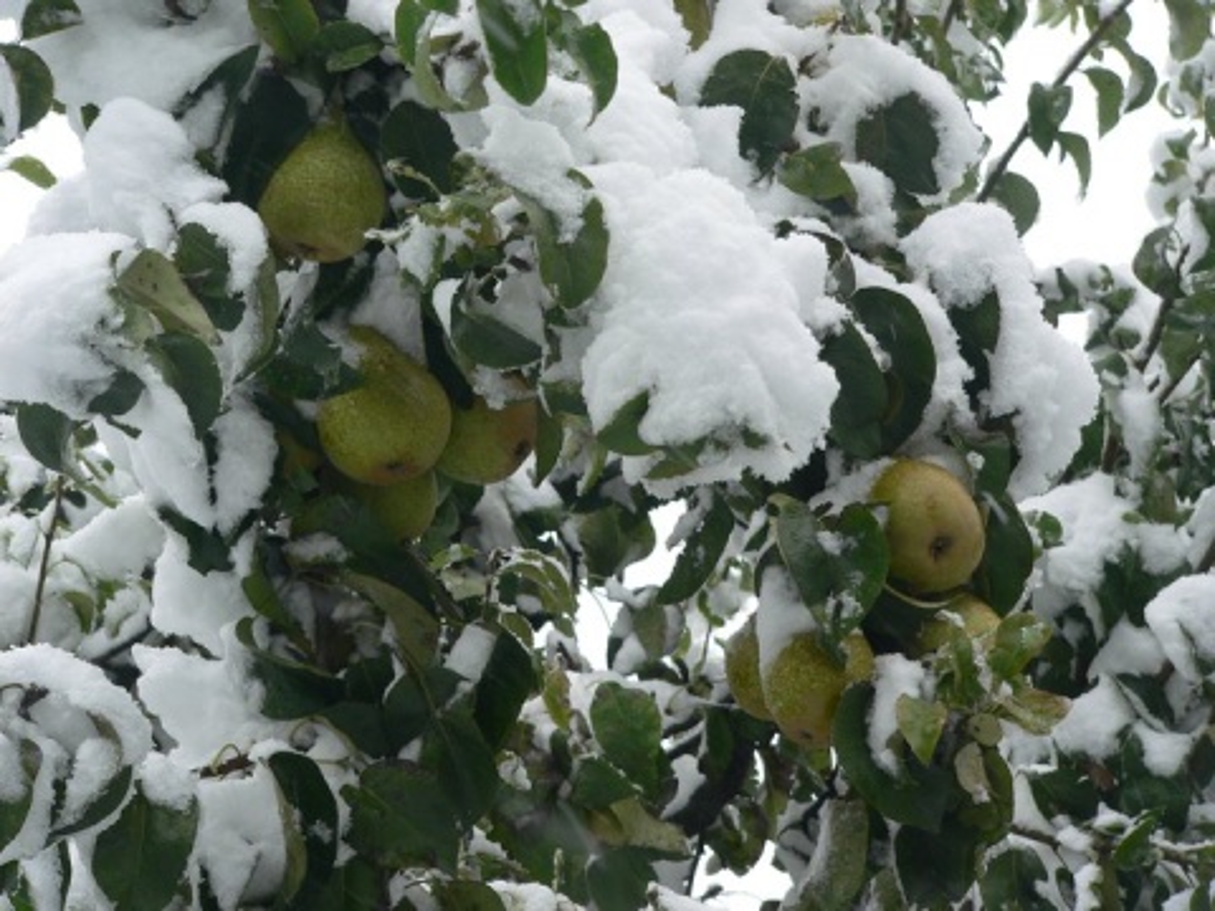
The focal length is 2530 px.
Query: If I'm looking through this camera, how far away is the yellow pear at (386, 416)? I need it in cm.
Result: In camera coordinates, the yellow pear at (386, 416) has a depth of 118.8 cm.
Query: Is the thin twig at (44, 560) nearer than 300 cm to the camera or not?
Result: Yes
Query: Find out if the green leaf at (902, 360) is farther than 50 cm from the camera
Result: Yes
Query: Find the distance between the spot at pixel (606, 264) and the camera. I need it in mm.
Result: From the lens, the spot at pixel (606, 264) is about 1066 mm away.
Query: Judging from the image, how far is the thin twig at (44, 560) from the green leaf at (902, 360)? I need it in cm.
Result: distance from the thin twig at (44, 560) to the green leaf at (902, 360) is roughly 54.2 cm
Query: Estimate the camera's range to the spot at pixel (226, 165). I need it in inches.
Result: In camera coordinates, the spot at pixel (226, 165) has a depth of 46.6 in.
